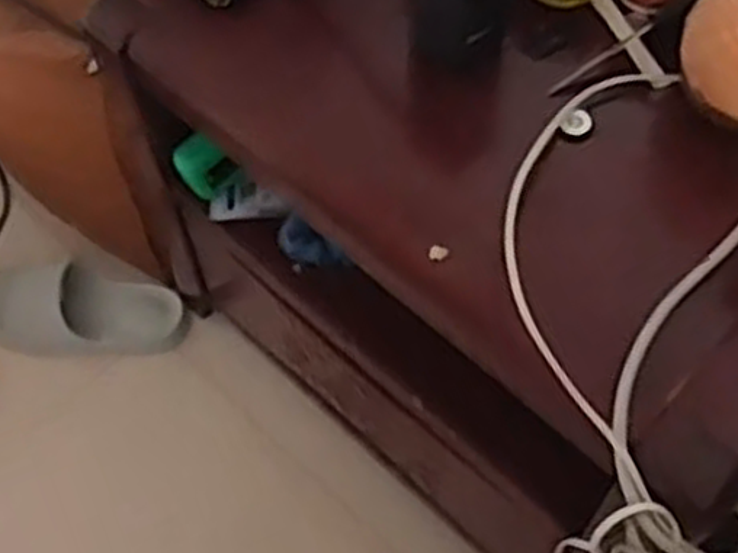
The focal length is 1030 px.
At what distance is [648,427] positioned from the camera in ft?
2.077

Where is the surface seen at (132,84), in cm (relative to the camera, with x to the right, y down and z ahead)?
(-18.7, -15.2, 80.4)

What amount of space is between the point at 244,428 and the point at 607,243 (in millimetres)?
672

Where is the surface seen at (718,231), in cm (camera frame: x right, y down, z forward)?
(24.1, -3.2, 72.1)

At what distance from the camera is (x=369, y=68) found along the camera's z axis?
853 millimetres

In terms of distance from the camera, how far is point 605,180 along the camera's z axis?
0.726 metres

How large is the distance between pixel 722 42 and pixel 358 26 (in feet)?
1.021

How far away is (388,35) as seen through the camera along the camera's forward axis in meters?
0.867

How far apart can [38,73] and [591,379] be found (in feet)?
2.166

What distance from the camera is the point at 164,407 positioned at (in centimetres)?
123.3

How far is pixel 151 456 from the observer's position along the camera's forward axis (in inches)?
48.26

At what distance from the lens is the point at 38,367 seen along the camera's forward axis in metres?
1.211

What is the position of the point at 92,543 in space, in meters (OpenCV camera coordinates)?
(-0.315, 0.302, 1.183)

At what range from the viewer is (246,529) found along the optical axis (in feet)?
4.094

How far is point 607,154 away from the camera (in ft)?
2.410
